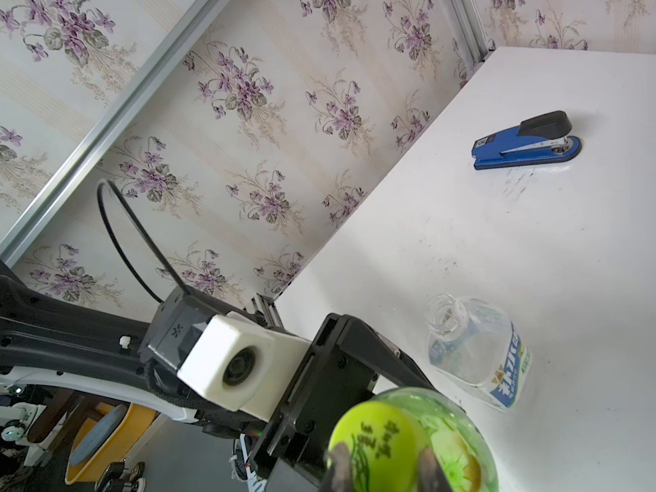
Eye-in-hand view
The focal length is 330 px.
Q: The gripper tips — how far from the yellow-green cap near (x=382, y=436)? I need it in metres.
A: I estimate 0.009 metres.
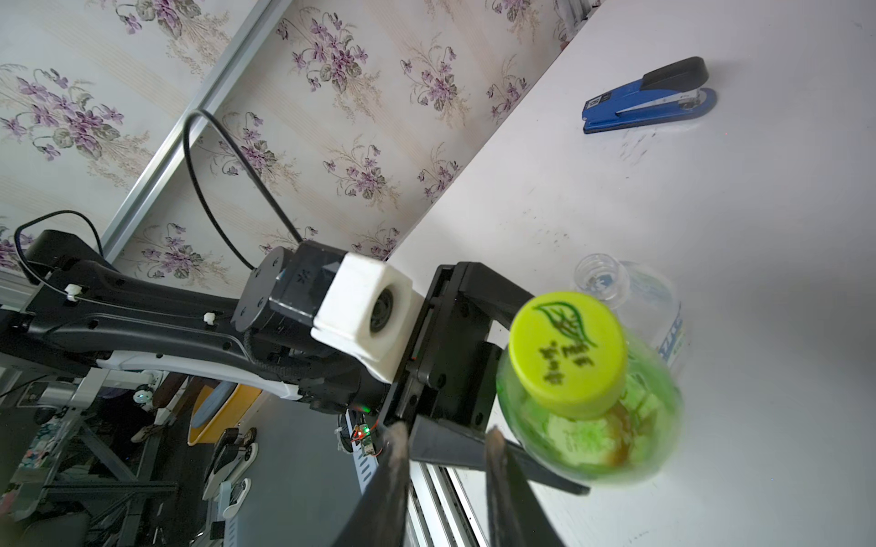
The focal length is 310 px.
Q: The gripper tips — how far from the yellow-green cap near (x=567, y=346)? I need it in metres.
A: I estimate 0.049 metres.
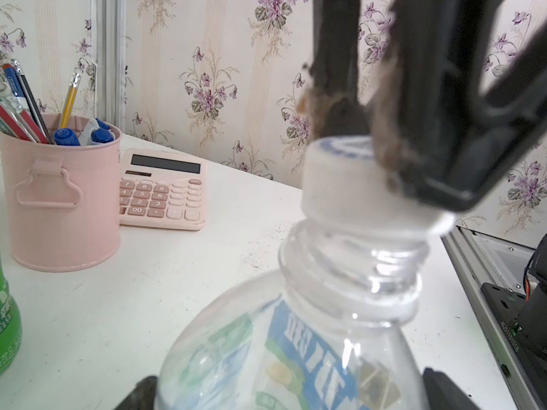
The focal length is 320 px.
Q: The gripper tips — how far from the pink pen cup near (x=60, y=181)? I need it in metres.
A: I estimate 0.265 metres.
